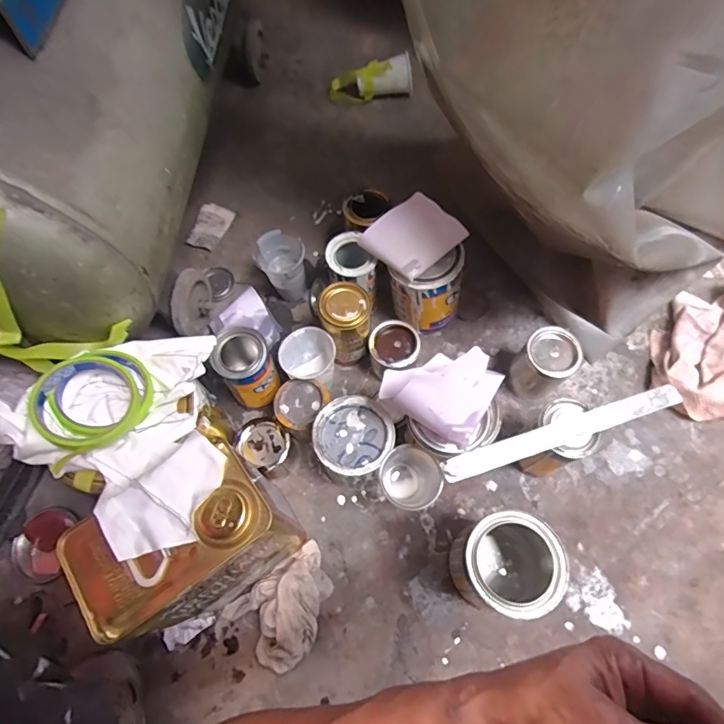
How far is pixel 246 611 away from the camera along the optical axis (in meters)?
0.61

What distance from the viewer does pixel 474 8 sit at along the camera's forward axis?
39.3cm

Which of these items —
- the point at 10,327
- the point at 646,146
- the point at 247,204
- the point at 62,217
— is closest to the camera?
the point at 646,146

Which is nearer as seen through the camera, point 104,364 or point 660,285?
point 104,364

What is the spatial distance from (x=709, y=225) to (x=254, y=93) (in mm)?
925

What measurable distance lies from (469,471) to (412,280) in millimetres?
263

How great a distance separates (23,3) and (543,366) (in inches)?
26.44

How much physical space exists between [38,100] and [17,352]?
0.24m

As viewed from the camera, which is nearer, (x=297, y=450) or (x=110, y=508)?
(x=110, y=508)

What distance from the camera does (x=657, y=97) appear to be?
1.111ft

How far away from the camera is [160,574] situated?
40.7 cm

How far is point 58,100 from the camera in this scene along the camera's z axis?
1.426 ft

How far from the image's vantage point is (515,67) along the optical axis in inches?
15.73

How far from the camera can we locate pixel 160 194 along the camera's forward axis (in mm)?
517

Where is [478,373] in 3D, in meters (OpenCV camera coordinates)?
(0.124, 0.012, 0.502)

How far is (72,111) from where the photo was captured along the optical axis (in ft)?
1.46

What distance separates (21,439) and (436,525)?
49.5 cm

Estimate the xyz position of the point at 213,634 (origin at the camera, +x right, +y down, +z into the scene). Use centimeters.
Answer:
(-19.2, 35.1, 61.2)

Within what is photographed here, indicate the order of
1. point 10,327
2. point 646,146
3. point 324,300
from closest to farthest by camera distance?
point 646,146
point 10,327
point 324,300

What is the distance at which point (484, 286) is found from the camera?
2.669ft

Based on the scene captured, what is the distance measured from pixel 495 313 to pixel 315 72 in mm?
702

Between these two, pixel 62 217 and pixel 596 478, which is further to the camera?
pixel 596 478

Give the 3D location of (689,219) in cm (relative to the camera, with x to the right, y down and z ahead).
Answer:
(53.4, -23.3, 77.3)
